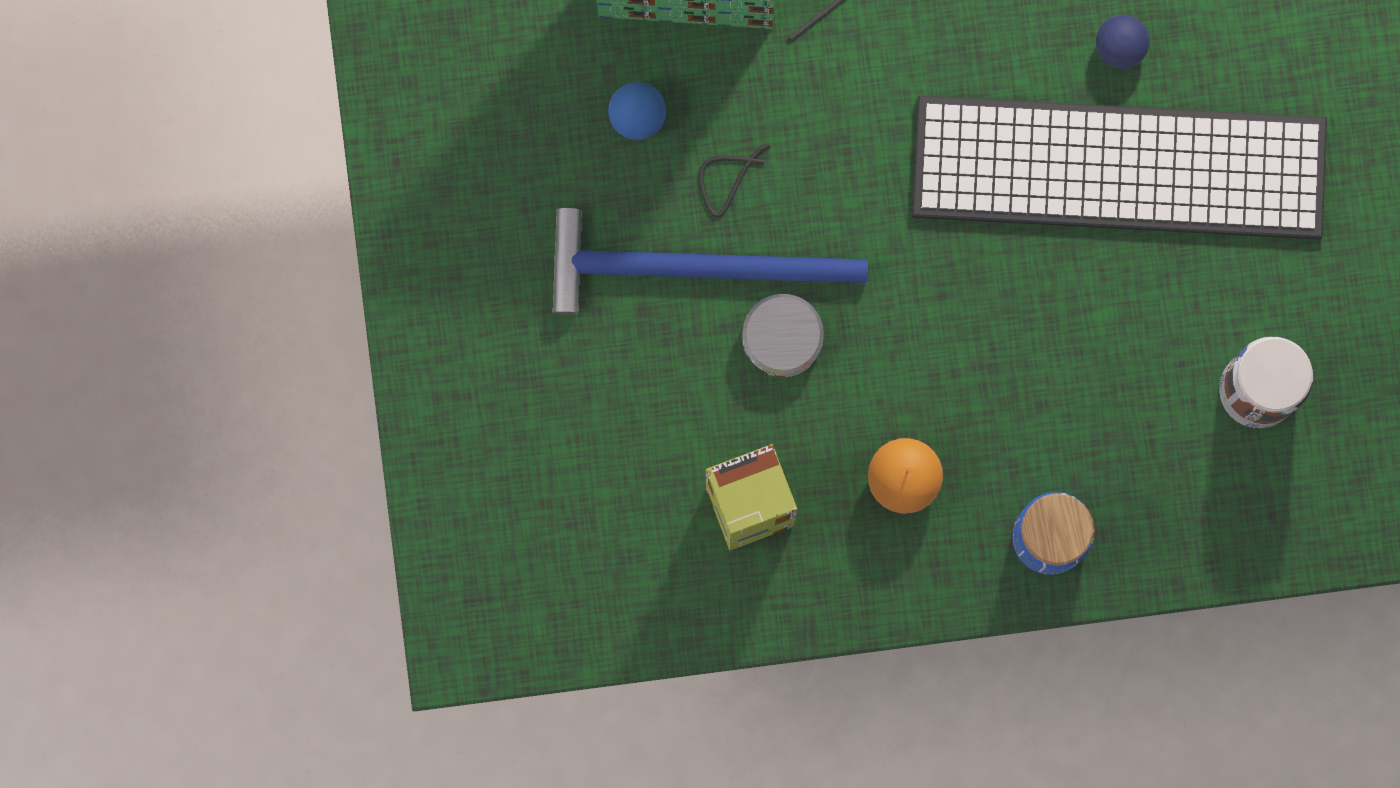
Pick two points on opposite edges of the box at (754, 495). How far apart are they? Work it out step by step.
Real span ≈ 7.7 cm
Edge pixels: (715, 510), (787, 483)
Apparent span = √((787 − 715)² + (510 − 483)²) = 77 px
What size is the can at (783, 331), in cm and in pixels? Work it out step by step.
Real span ≈ 8.6 cm
Edge pixels: (783, 294), (783, 376)
Apparent span = 376 − 294 = 82 px
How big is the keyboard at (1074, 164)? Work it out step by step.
Real span ≈ 43.4 cm
Edge pixels: (915, 156), (1324, 178)
Apparent span = √((1324 − 915)² + (178 − 156)²) = 410 px
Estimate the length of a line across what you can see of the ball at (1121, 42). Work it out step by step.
Real span ≈ 5.6 cm
Edge pixels: (1096, 42), (1149, 42)
Apparent span = 1149 − 1096 = 53 px
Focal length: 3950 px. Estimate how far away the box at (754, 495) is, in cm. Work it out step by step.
Depth = focal length × real span ÷ apparent span = 3950 × 7.7 ÷ 77 = 395.0 cm
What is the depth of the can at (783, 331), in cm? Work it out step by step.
Depth = focal length × real span ÷ apparent span = 3950 × 8.6 ÷ 82 = 414.3 cm
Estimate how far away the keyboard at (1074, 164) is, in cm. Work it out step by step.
Depth = focal length × real span ÷ apparent span = 3950 × 43.4 ÷ 410 = 418.1 cm
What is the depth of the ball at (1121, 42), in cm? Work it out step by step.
Depth = focal length × real span ÷ apparent span = 3950 × 5.6 ÷ 53 = 417.4 cm
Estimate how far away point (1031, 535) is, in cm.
404.8
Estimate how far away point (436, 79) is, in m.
4.21
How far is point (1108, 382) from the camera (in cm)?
416.8
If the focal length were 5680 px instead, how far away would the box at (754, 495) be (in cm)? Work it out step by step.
Depth = focal length × real span ÷ apparent span = 5680 × 7.7 ÷ 77 = 568.0 cm
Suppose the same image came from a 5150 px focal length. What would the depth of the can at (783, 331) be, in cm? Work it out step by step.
Depth = focal length × real span ÷ apparent span = 5150 × 8.6 ÷ 82 = 540.1 cm
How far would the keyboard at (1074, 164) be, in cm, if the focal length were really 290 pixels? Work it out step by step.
Depth = focal length × real span ÷ apparent span = 290 × 43.4 ÷ 410 = 30.7 cm
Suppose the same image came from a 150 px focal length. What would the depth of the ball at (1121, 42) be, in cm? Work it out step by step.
Depth = focal length × real span ÷ apparent span = 150 × 5.6 ÷ 53 = 15.8 cm
